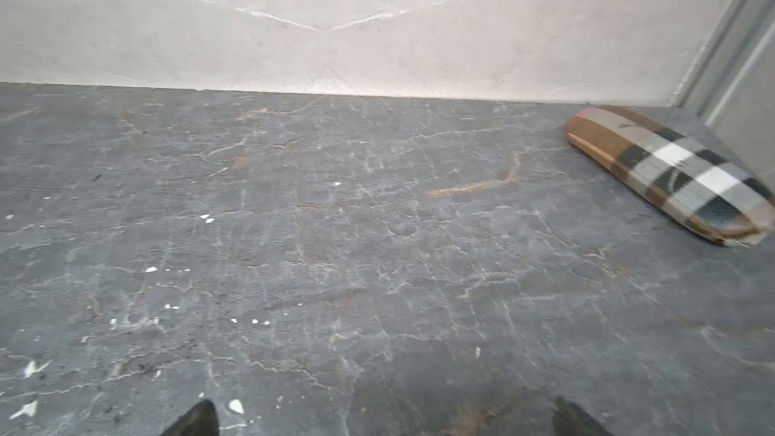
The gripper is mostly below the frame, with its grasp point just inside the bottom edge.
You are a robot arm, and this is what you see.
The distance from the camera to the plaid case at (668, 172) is 259 mm.
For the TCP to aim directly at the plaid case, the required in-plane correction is 210 mm right and 5 mm up.
